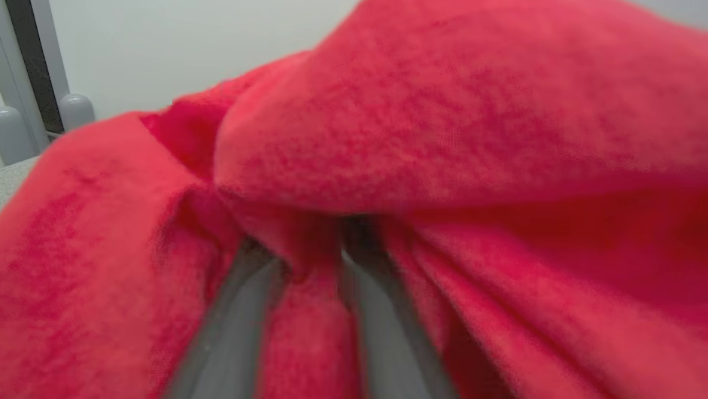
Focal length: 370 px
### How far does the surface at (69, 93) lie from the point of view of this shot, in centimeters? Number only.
42.4

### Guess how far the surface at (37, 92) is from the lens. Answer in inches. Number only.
15.8

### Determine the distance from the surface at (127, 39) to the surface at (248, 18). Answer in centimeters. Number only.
17.2

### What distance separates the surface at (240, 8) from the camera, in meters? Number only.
0.499

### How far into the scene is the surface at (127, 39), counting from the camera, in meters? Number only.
0.429

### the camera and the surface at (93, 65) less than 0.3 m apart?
No.

